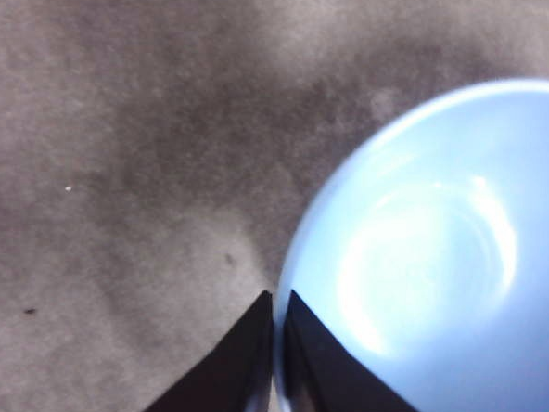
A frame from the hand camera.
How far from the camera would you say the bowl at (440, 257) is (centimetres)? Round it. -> About 16 cm.
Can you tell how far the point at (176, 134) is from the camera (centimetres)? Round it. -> I'd say 16 cm.
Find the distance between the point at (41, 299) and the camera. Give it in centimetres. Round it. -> That's 16 cm.
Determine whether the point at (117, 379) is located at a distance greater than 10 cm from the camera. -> yes
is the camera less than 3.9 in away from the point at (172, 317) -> no
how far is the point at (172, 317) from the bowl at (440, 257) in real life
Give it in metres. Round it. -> Best guess: 0.10 m.
